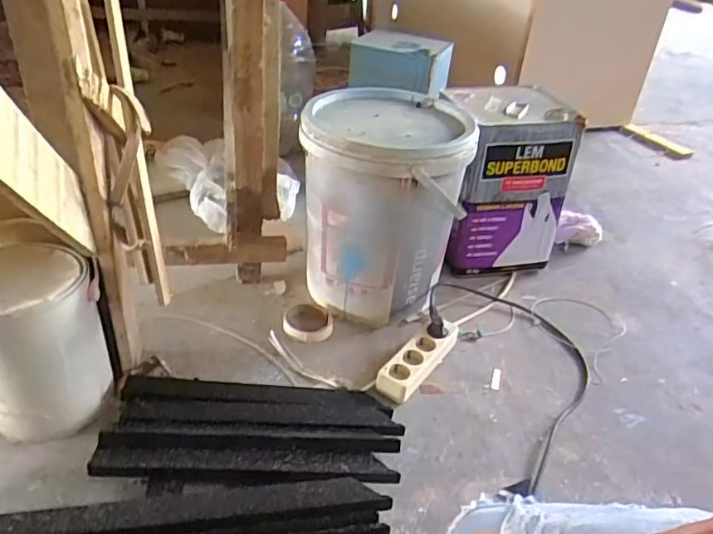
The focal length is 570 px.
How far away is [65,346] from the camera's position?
0.76m

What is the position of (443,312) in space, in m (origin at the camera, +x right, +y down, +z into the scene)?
(0.169, 0.088, 1.117)

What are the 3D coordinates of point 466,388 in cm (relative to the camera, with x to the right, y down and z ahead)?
(18.6, 20.5, 96.8)

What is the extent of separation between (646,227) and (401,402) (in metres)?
0.87

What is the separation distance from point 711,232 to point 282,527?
50.84 inches

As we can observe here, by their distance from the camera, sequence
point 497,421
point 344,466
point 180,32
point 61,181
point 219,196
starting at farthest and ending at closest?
point 180,32, point 219,196, point 497,421, point 344,466, point 61,181

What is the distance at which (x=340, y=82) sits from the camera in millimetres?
2207

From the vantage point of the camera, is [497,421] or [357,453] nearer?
[357,453]

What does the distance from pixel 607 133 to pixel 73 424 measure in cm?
167.9

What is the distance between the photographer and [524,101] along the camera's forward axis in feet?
3.71

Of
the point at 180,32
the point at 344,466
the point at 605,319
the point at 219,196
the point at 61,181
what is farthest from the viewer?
the point at 180,32

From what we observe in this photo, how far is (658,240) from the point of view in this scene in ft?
4.51

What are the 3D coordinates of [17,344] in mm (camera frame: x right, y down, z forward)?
(-425, 97, 718)

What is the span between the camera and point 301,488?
709 mm

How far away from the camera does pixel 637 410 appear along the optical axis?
941mm

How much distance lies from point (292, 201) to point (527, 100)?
570mm

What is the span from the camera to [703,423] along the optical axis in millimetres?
931

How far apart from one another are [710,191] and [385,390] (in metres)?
1.22

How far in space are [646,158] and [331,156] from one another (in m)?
1.23

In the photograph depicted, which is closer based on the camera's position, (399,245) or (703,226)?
(399,245)

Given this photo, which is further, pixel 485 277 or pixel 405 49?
pixel 405 49

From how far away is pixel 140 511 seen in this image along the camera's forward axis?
662mm

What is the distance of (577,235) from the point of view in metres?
1.31
